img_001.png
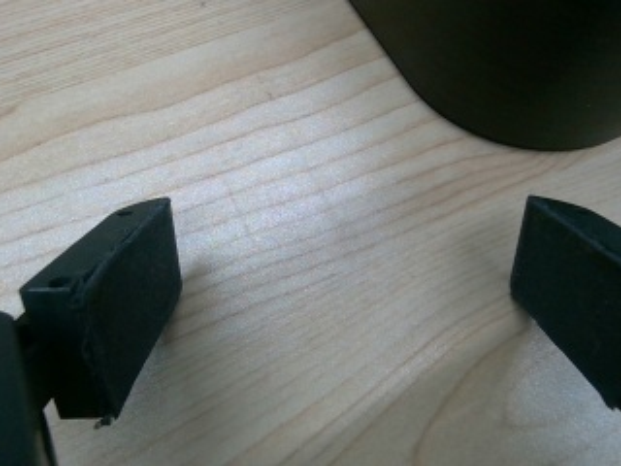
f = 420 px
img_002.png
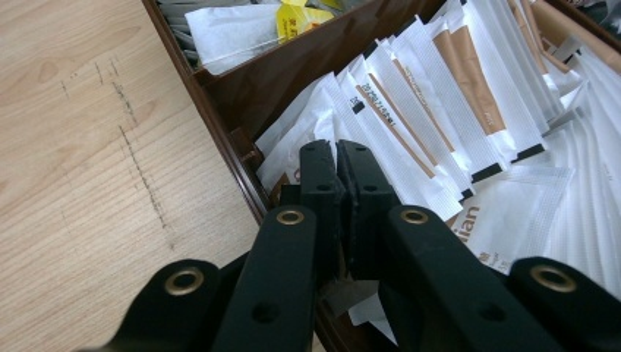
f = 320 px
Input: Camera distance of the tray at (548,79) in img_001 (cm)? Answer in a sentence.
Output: Along the camera's viewing axis, the tray at (548,79) in img_001 is 9.2 cm out.
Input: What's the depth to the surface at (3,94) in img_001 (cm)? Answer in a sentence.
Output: The camera is separated from the surface at (3,94) in img_001 by 12.5 cm.
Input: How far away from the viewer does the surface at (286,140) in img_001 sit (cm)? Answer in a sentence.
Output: From the look of it, the surface at (286,140) in img_001 is 11.8 cm from the camera.
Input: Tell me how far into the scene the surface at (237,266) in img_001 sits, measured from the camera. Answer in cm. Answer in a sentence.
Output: The surface at (237,266) in img_001 is at a depth of 10.3 cm.
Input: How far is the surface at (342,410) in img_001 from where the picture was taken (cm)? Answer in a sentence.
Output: The z-distance from the camera to the surface at (342,410) in img_001 is 8.9 cm.
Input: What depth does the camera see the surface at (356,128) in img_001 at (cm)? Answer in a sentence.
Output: Measured from the camera, the surface at (356,128) in img_001 is 11.9 cm away.
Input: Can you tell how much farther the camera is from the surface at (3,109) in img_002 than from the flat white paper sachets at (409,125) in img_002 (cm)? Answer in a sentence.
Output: Measured from the camera, the surface at (3,109) in img_002 sits behind the flat white paper sachets at (409,125) in img_002 by 6.3 cm.
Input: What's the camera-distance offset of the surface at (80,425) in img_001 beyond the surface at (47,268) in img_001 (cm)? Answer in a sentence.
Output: The difference in camera distance, the surface at (80,425) in img_001 minus the surface at (47,268) in img_001, is 2.6 cm.
